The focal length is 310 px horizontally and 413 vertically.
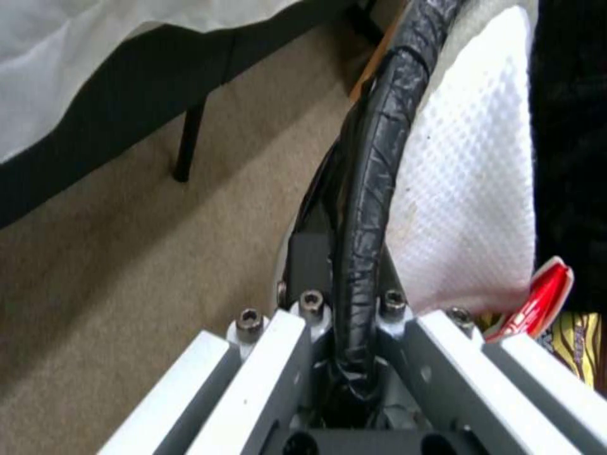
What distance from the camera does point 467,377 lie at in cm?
6.4

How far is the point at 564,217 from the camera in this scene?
0.605 feet

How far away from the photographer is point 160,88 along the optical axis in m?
0.316

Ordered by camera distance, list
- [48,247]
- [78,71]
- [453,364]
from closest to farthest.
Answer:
[453,364] → [78,71] → [48,247]

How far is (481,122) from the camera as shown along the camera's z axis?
0.348 feet

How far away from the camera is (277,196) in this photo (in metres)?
0.667

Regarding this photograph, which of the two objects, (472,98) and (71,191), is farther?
(71,191)

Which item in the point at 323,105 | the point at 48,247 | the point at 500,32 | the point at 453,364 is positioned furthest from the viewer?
the point at 323,105

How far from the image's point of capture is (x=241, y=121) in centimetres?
70.3

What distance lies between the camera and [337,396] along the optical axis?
0.281 ft

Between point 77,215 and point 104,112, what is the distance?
25.6 cm

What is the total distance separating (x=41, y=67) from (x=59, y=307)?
14.49 inches

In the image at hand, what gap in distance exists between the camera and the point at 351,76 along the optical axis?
3.419ft

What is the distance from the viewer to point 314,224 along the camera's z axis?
0.388ft

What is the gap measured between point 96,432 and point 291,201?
0.447 m

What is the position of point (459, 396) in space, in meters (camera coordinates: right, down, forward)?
(0.034, 0.028, 0.066)

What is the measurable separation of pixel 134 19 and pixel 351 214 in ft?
0.552

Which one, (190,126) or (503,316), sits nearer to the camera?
(503,316)

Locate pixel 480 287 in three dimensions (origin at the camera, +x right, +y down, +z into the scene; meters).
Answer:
(0.085, 0.023, 0.145)

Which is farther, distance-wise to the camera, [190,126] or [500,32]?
[190,126]

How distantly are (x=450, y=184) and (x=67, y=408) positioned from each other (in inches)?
17.96

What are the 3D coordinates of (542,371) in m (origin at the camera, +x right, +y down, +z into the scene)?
(0.054, 0.024, 0.067)

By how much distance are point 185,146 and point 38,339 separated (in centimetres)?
28.2
